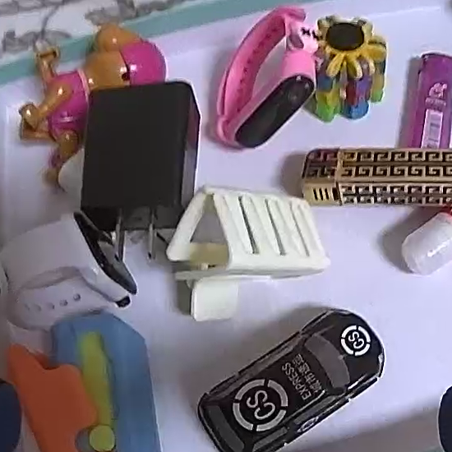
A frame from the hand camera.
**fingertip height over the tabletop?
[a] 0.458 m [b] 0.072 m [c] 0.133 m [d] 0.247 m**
b

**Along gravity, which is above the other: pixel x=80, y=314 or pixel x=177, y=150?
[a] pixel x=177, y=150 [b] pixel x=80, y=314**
a

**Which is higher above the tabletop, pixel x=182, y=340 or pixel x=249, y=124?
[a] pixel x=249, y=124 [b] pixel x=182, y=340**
a

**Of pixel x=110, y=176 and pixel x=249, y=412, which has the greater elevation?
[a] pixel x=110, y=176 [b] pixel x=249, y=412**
a

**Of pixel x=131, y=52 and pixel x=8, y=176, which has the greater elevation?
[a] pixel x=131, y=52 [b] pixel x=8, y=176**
a

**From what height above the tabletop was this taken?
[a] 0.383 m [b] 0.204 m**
b

